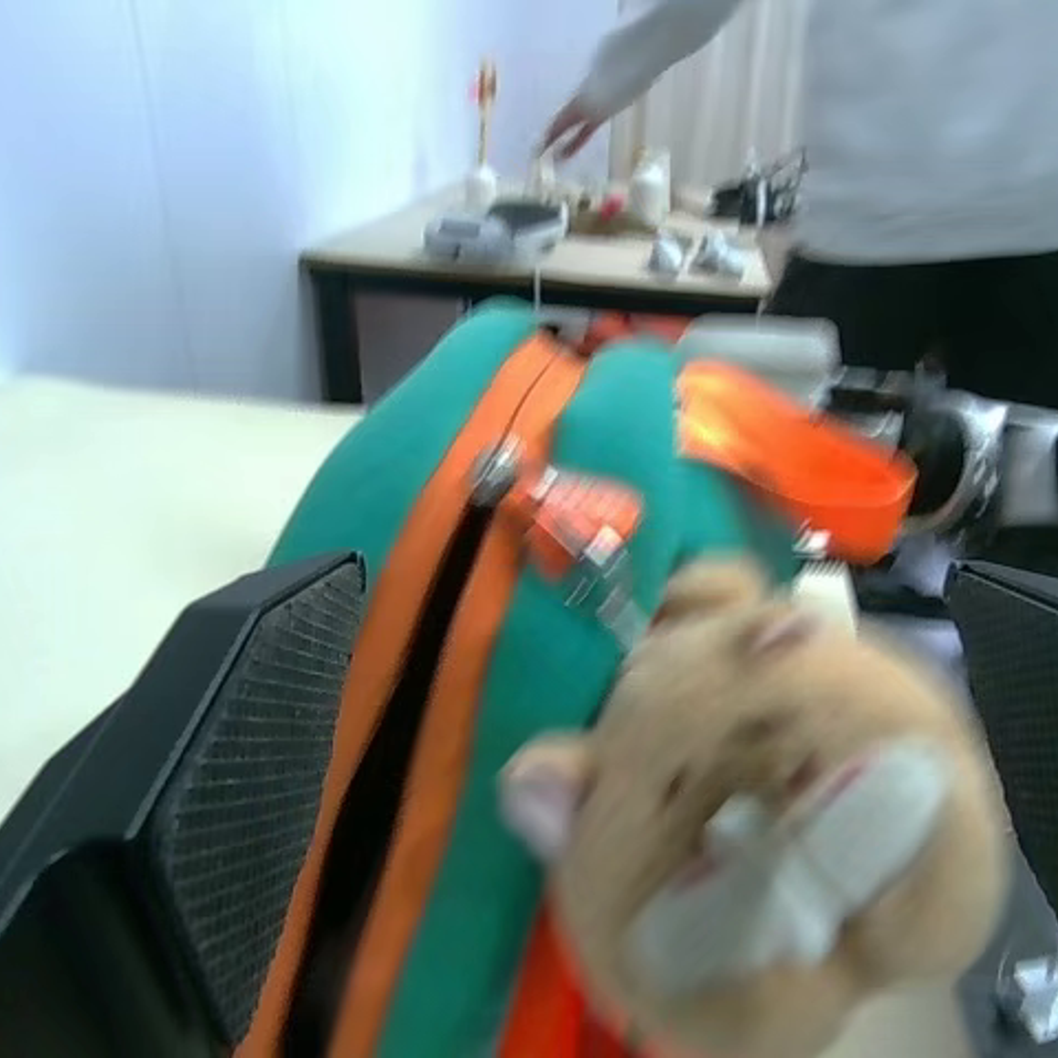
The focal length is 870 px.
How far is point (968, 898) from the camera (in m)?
0.131
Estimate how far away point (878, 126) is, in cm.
89.3
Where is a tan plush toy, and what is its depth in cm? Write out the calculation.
Pixel: (770, 827)
Endpoints: (611, 702), (918, 977)
Apparent span = √((918 - 611)² + (977 - 702)²) = 412 px
True span ≈ 6.3 cm
Depth = focal length × true span / apparent span = 870 × 6.3 / 412 = 13.3 cm
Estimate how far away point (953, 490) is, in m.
0.362
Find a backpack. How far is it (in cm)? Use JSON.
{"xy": [413, 937], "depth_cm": 15.0}
